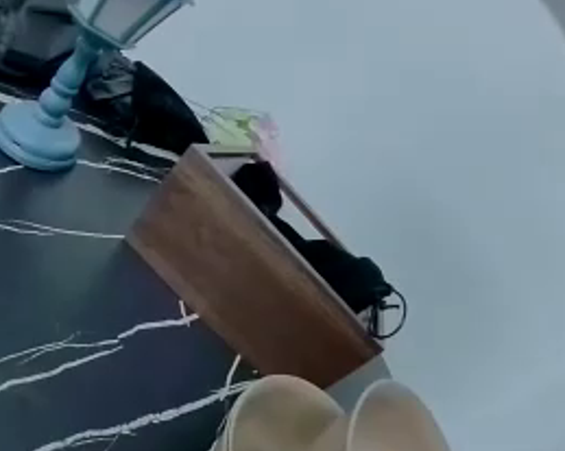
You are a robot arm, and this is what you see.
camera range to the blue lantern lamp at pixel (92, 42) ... 21 cm
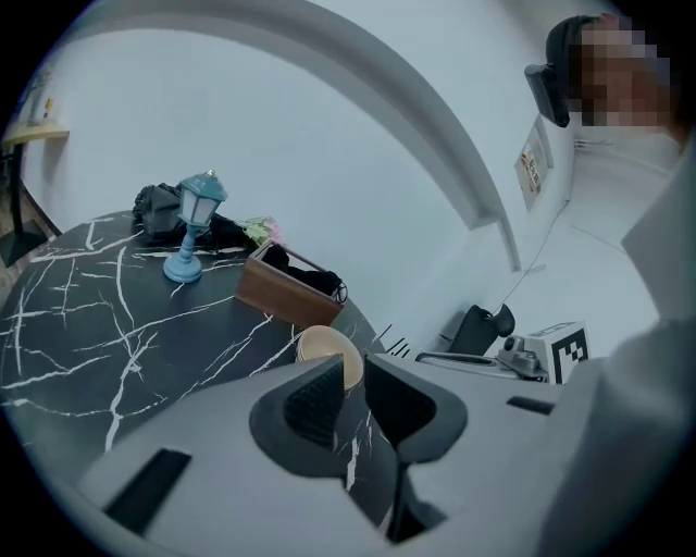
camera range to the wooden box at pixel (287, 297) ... 29 cm
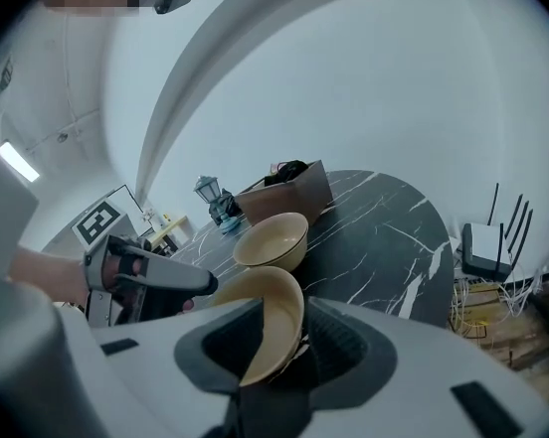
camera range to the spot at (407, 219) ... 18 cm
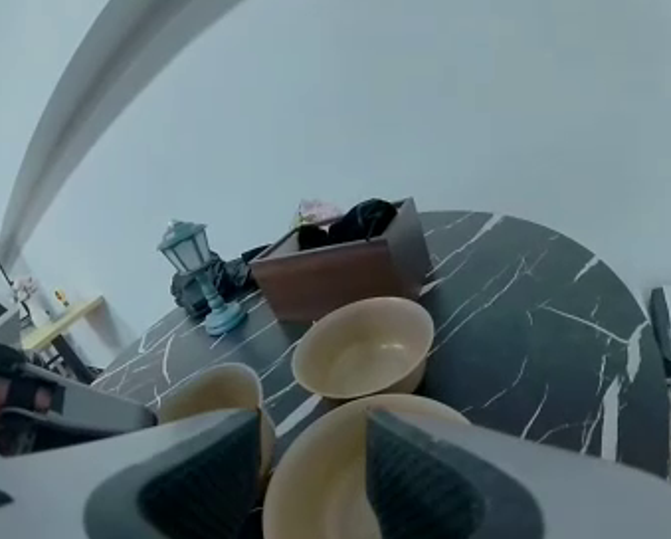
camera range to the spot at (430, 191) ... 61 cm
